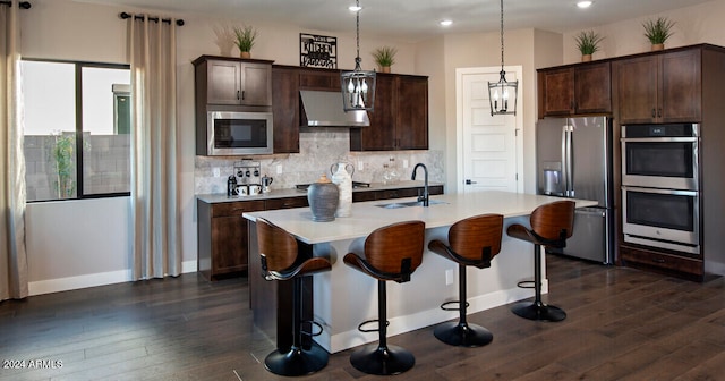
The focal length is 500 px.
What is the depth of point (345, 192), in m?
3.530
